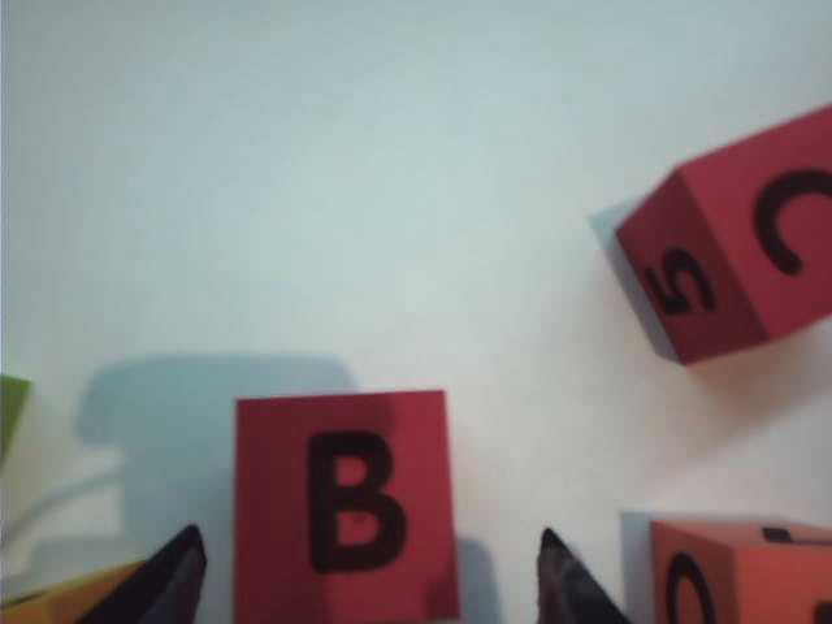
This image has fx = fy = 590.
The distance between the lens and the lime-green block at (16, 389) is 7 inches.
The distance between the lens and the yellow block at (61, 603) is 5 inches.
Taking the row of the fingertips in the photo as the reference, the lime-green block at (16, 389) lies above it.
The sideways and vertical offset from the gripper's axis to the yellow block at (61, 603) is 3 inches to the left and 2 inches down.
